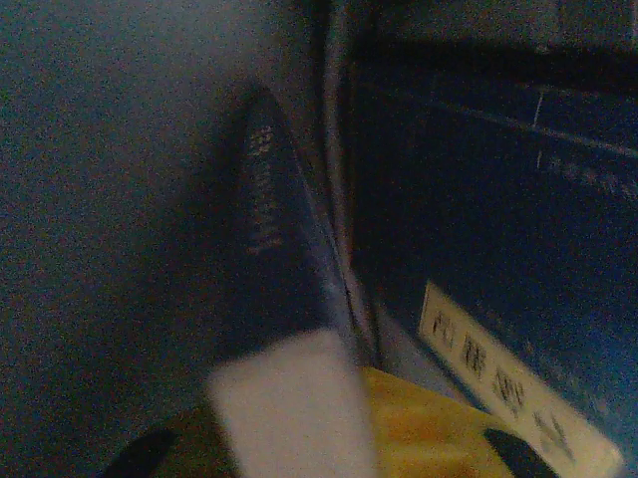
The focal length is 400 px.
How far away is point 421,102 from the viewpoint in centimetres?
14.7

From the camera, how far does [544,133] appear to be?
4.04 inches

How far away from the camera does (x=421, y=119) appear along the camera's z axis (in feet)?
0.488

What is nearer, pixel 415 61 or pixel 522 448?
pixel 522 448

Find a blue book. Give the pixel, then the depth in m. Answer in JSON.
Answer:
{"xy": [478, 198], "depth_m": 0.128}

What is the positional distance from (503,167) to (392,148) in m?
0.060

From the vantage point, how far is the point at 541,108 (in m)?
0.103

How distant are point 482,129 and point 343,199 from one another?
97 mm

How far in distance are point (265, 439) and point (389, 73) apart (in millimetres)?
149

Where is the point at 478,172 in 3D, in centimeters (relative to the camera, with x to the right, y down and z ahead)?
(5.2, -2.3, 12.7)

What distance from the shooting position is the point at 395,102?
16.2 cm

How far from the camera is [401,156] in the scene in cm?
16.4

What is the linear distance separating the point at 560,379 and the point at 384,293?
124 millimetres

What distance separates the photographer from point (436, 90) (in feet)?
0.457

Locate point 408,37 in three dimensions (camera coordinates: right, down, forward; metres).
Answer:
(0.035, -0.081, 0.154)

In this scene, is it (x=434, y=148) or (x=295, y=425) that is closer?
(x=295, y=425)

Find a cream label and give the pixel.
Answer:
(498, 393)

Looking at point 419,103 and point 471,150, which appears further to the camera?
point 419,103

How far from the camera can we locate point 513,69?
0.361ft
